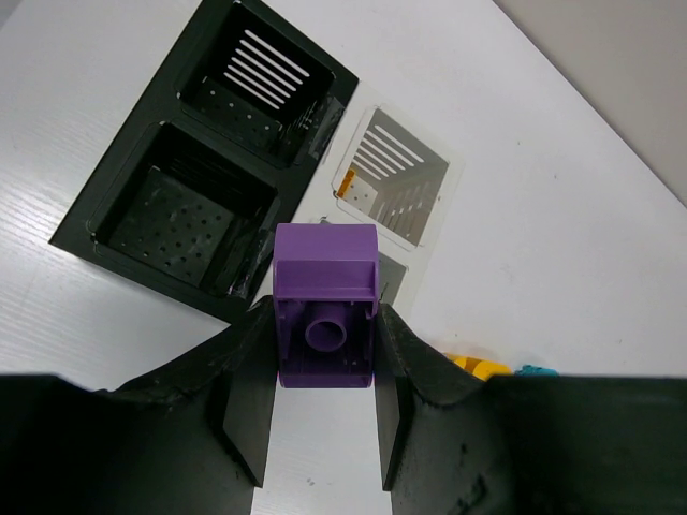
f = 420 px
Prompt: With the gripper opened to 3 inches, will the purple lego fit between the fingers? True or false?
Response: true

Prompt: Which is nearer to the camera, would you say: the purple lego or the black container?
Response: purple lego

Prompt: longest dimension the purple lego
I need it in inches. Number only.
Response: 2.2

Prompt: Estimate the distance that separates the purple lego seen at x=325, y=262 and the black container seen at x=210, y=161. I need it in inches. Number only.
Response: 6.6

